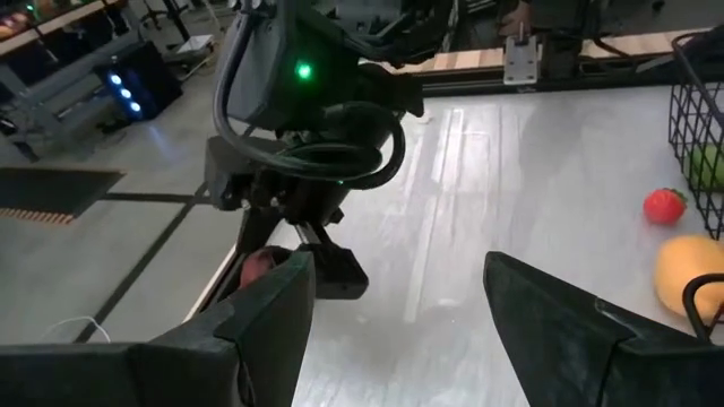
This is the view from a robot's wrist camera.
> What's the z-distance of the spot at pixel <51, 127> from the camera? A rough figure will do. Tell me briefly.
Seen from the camera, the spot at pixel <51, 127> lies at a depth of 107 inches.
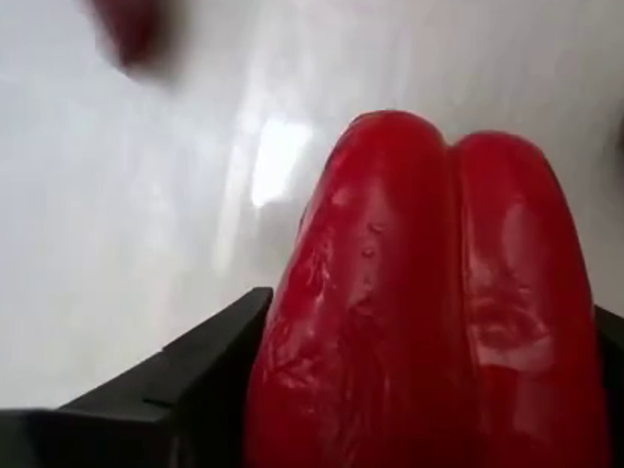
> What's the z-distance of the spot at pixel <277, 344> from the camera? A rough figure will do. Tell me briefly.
Seen from the camera, the spot at pixel <277, 344> lies at a depth of 3 inches.
